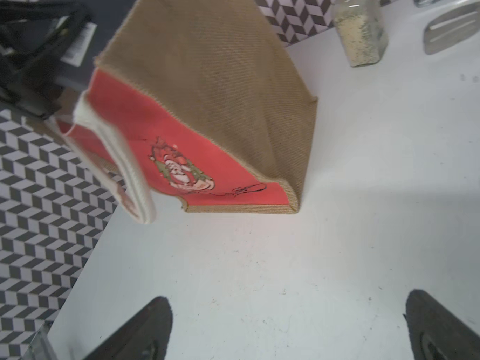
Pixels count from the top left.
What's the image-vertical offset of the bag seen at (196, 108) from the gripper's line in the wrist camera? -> 4.4 cm up
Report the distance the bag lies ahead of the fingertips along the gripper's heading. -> 13.3 cm
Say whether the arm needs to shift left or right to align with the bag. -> left
